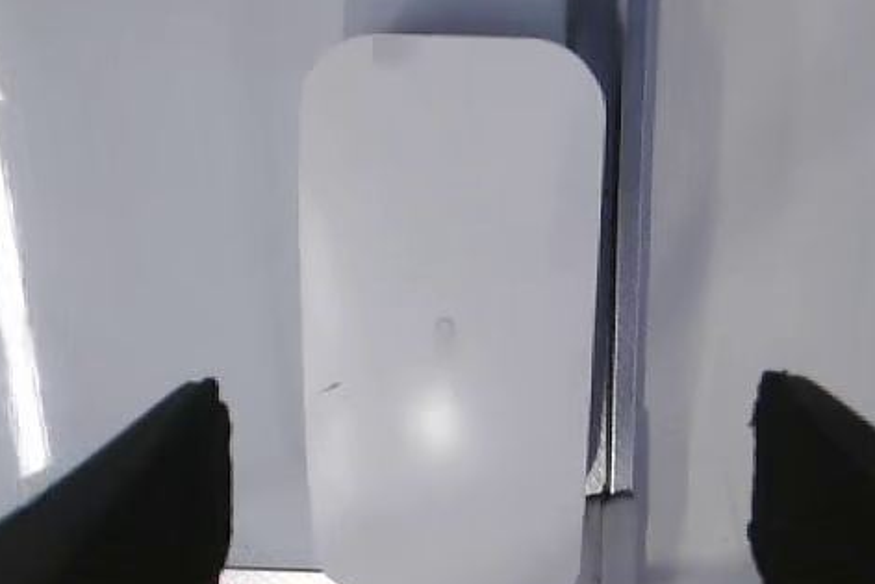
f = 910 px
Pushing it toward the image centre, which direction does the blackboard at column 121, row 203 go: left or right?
Right
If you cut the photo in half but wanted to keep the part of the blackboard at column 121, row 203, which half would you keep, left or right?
Left
